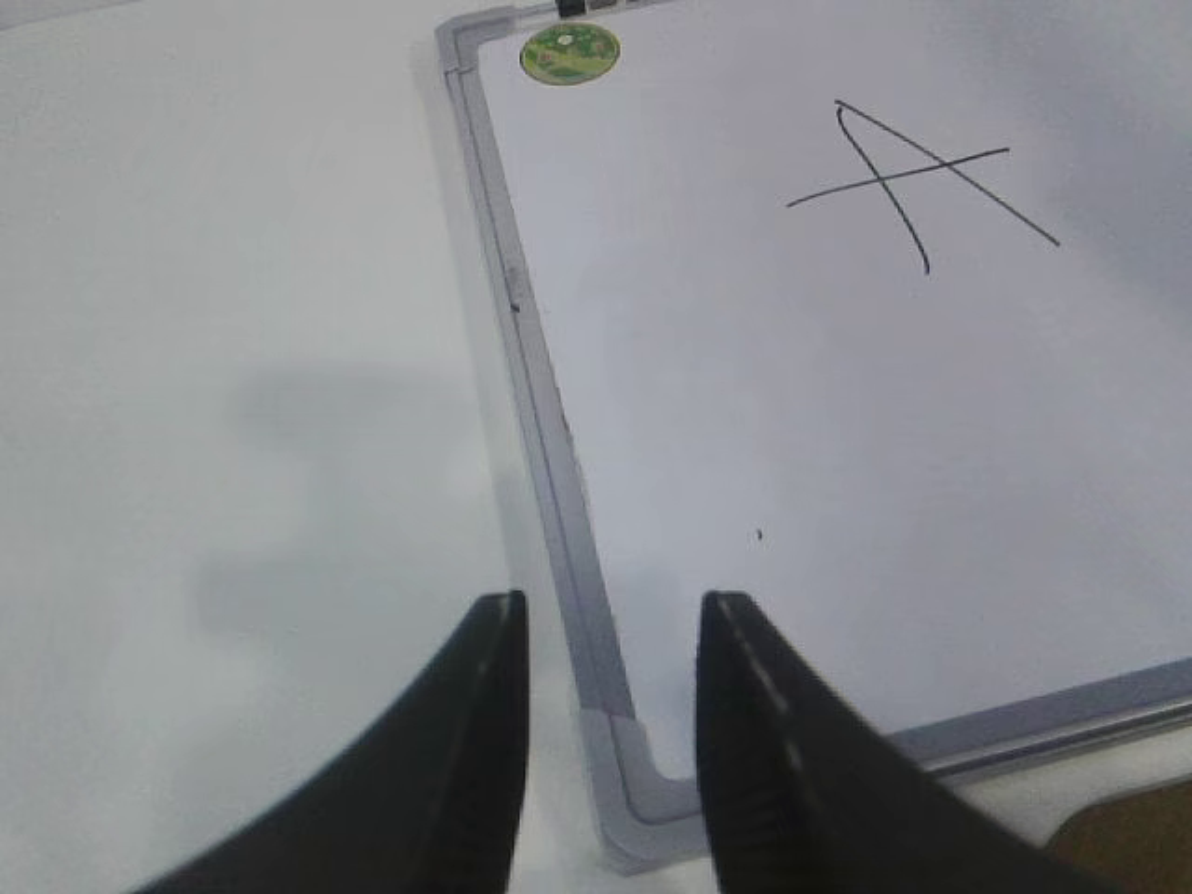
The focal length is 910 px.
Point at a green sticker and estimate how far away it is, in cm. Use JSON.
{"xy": [565, 54], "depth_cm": 53.1}
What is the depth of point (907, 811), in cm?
7.1
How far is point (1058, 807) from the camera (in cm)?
30.2
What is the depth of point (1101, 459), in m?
0.365
